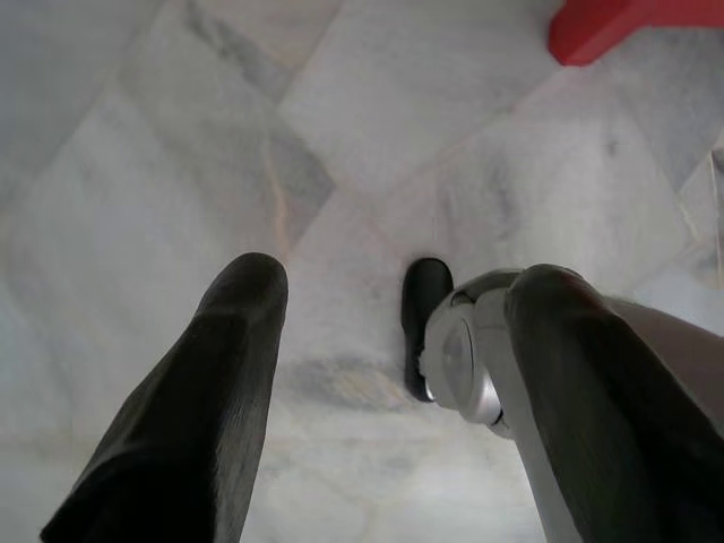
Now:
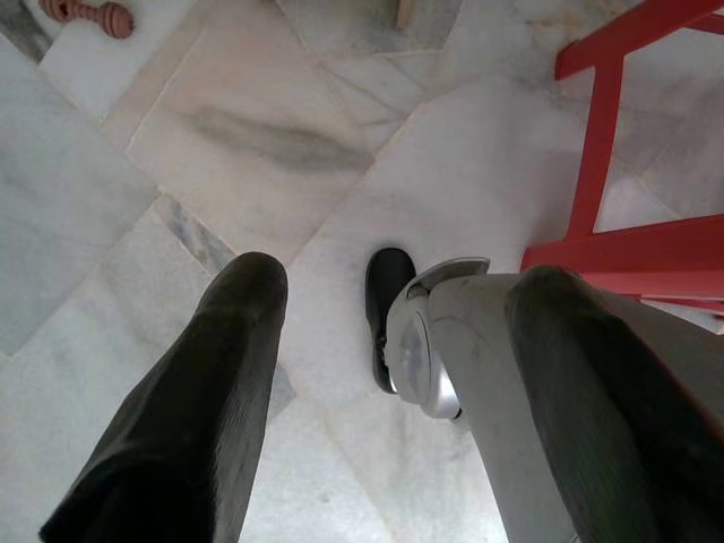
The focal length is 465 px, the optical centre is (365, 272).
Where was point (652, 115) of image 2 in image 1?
out of view
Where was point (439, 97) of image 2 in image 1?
out of view
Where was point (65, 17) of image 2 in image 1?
out of view
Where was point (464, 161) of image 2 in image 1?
out of view
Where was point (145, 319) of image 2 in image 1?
[171, 124]
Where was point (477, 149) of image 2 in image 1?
out of view
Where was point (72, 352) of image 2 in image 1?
[100, 167]
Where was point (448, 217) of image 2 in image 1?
out of view
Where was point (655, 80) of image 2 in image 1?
out of view
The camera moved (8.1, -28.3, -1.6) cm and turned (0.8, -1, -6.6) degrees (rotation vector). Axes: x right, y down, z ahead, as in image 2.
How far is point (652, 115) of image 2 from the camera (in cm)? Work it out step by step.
Same point in image 1: out of view, so can't triangulate
Depth by eye ≈ 64.0 cm
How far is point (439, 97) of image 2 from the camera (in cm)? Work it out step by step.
Same point in image 1: out of view, so can't triangulate
Depth by eye ≈ 63.1 cm
